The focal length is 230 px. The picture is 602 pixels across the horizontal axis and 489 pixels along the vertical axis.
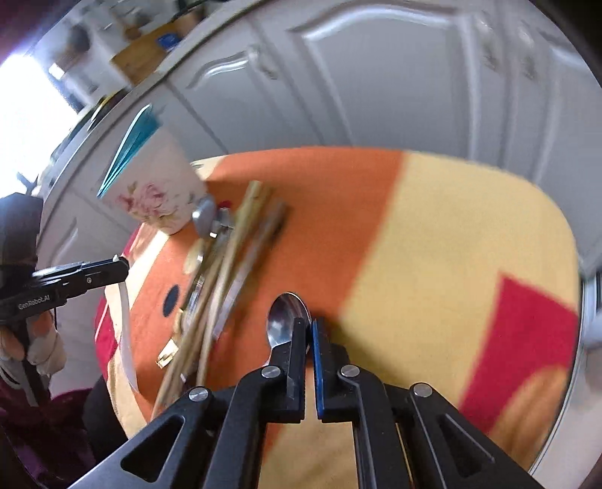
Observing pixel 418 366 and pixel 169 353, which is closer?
pixel 418 366

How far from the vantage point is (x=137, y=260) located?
29.6cm

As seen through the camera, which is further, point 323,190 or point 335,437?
point 323,190

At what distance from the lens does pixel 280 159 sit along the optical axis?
23.7 centimetres

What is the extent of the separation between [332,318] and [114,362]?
0.303m

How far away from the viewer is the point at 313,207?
0.595ft

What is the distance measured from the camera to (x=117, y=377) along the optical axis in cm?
20.2

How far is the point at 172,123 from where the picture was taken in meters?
0.595

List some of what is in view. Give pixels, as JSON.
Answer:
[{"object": "fork", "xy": [167, 355]}]

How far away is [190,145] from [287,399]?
0.882 meters

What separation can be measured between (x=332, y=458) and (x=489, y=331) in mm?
109

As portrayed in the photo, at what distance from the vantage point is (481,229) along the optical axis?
0.378ft

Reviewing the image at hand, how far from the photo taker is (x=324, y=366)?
0.083 metres

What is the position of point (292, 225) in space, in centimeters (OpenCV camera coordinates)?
(-0.8, -3.3, 18.2)

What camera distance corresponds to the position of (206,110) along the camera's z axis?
0.603 meters

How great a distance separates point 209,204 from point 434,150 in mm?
453

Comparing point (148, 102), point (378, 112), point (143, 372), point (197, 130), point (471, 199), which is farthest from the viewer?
point (197, 130)

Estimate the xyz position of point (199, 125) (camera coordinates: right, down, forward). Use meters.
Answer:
(-0.383, -0.520, 0.677)
